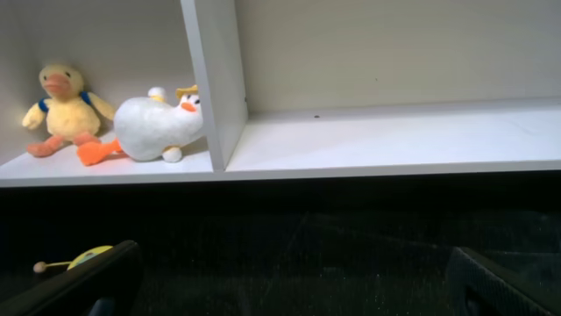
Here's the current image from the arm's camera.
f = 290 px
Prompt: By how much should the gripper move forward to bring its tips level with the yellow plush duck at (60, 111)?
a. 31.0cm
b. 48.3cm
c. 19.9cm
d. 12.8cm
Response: a.

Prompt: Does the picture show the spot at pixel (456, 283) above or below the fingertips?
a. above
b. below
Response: b.

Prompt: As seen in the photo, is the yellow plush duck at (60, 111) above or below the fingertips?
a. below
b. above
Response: b.

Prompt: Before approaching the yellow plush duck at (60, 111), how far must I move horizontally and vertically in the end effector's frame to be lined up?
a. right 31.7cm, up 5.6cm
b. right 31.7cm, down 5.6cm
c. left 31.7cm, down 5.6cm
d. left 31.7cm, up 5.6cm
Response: c.

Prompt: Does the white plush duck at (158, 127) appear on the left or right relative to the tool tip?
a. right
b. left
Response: b.

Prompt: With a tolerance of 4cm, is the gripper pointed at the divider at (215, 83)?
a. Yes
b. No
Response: b.

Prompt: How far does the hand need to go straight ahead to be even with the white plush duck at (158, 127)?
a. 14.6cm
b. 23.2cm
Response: b.

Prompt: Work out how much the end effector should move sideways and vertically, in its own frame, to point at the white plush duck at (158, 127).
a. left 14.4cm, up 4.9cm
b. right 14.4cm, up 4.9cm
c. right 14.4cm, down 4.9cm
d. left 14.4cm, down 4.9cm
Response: d.

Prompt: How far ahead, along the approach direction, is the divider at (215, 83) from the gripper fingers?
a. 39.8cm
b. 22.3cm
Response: b.

